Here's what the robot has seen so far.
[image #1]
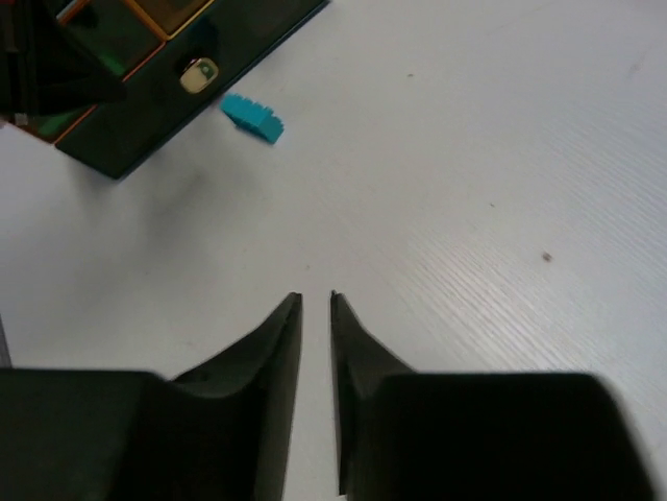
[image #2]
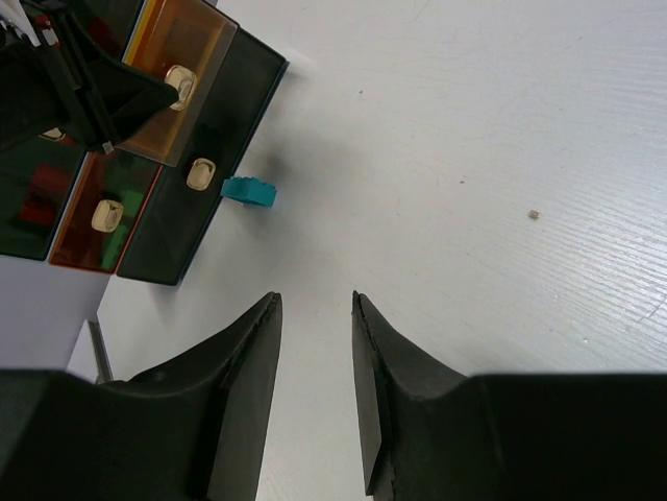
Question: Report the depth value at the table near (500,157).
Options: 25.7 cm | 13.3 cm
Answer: 25.7 cm

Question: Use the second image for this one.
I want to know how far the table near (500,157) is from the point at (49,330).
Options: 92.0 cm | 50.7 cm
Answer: 92.0 cm

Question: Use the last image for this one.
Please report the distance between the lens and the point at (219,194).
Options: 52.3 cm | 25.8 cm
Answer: 52.3 cm

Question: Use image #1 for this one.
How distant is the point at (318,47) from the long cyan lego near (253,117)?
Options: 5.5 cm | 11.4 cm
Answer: 11.4 cm

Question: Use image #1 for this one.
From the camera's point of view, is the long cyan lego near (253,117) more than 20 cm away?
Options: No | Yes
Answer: Yes

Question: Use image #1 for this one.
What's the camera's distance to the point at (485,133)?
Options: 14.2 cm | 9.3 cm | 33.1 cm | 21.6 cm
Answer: 33.1 cm

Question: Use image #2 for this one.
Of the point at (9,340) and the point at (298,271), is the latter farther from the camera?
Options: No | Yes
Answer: No

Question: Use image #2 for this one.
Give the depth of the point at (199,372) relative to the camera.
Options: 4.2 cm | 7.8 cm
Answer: 7.8 cm

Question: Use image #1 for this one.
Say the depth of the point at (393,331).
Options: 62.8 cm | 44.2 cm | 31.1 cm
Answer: 31.1 cm

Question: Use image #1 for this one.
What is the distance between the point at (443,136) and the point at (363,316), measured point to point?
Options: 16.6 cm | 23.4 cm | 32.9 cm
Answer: 16.6 cm

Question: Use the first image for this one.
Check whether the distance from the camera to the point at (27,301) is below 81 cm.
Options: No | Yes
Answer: Yes

